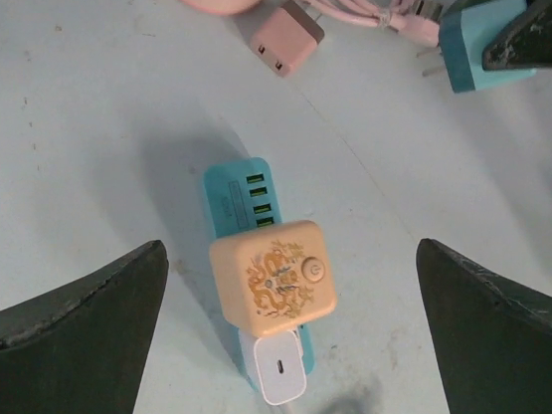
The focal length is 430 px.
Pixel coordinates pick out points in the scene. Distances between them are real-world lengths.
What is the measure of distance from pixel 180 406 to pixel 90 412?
23.0 cm

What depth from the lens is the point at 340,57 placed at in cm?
36.4

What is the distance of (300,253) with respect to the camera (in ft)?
0.801

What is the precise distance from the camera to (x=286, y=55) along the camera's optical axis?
324 mm

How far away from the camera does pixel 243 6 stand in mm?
329

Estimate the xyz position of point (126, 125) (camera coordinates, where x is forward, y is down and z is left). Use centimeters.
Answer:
(31.0, -5.8, 10.7)

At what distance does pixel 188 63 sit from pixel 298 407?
0.905ft

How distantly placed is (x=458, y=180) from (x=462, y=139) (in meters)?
0.040

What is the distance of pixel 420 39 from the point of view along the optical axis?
0.363 meters

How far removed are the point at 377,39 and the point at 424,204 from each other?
0.506 ft

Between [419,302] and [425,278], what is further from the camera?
[419,302]

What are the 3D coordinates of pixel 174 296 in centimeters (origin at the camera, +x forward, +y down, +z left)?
(30.9, 6.3, 7.2)

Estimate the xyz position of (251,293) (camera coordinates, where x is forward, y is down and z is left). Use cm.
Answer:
(23.2, 4.6, 1.3)

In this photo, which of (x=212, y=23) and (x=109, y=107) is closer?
(x=109, y=107)

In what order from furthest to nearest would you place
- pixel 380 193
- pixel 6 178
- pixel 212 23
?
pixel 380 193, pixel 212 23, pixel 6 178

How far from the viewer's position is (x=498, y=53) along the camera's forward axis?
0.214 m

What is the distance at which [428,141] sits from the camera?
0.382 m

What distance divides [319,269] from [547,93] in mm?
355

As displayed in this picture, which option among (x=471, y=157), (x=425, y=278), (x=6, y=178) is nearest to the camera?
(x=425, y=278)

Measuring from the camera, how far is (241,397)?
31.6 cm

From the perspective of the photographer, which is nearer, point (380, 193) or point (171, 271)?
point (171, 271)

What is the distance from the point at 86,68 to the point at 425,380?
1.193ft

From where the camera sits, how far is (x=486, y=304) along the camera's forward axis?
93mm
